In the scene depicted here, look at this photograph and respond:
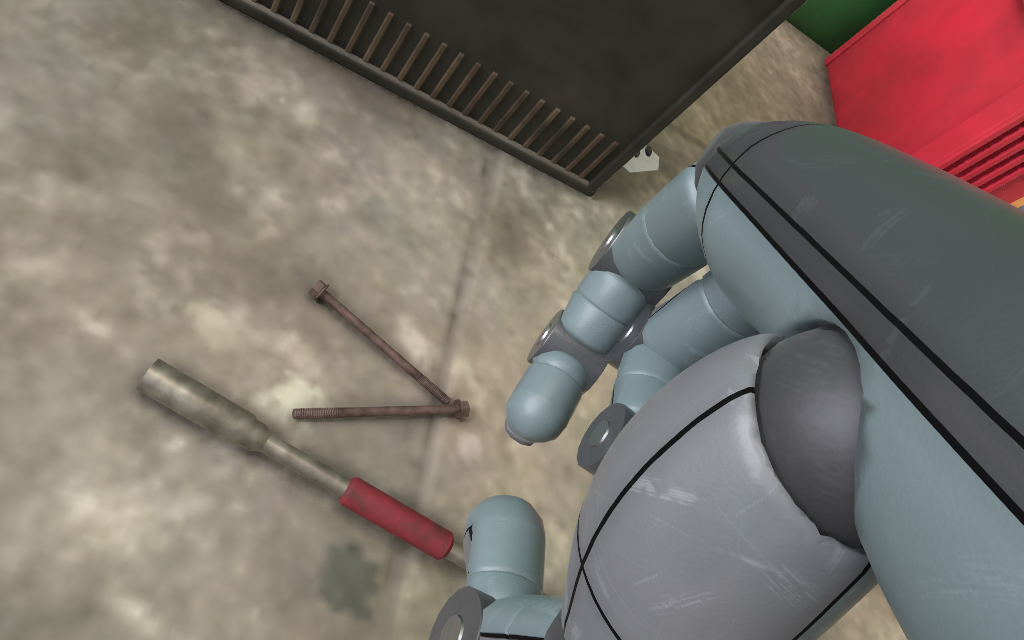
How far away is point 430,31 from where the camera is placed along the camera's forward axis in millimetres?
418

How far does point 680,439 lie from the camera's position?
9.1 centimetres

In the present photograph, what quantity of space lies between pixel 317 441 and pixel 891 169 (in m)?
0.286

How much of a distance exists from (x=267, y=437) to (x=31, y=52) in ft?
0.689

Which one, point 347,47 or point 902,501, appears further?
point 347,47

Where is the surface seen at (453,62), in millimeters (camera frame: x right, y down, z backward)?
(-33, -147, -432)

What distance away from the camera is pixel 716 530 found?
3.42 inches

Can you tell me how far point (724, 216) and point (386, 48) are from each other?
0.357 meters

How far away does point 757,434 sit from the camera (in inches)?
3.36

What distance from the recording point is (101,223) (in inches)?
12.95

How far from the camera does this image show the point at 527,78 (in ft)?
1.434

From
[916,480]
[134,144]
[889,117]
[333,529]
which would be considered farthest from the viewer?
[889,117]

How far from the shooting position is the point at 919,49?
0.703 metres

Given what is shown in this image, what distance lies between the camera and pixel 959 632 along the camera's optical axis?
0.206ft

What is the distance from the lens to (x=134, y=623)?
27.4cm

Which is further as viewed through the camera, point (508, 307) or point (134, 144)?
point (508, 307)

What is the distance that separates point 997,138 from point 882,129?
4.45 inches

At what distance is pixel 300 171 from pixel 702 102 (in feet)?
1.268

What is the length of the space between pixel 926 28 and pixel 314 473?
696mm

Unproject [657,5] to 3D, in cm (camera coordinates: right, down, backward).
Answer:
(7.5, -16.2, -38.9)

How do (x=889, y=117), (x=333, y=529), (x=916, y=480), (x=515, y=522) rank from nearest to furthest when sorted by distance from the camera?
(x=916, y=480)
(x=515, y=522)
(x=333, y=529)
(x=889, y=117)

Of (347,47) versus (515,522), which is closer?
(515,522)

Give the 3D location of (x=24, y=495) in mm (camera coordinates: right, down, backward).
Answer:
(-176, 63, -273)
